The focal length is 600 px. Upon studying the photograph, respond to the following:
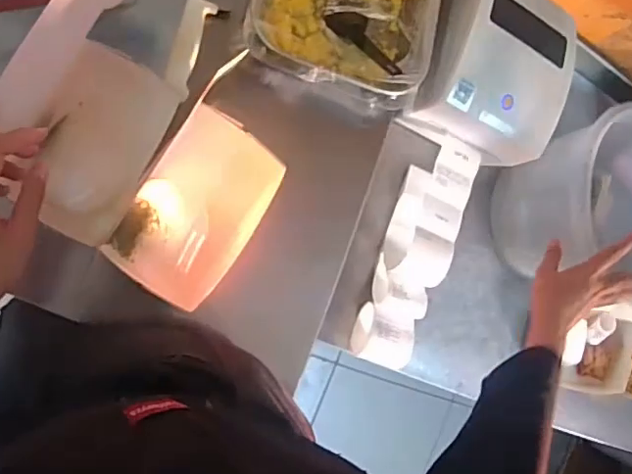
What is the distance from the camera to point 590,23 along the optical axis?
0.843 metres

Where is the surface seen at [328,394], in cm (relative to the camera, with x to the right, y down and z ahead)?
(3.9, 40.5, 152.1)

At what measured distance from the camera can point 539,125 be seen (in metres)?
0.742

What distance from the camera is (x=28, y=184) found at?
15.75 inches

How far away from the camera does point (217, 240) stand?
0.613 m

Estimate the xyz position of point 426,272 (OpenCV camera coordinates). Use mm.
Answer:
(142, 47, 766)

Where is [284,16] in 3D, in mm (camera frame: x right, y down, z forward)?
(-33, -253, 661)

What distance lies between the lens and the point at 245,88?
725mm

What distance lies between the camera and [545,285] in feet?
2.083

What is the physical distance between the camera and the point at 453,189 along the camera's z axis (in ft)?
2.484

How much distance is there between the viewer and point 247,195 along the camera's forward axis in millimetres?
614

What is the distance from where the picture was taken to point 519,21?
0.692m
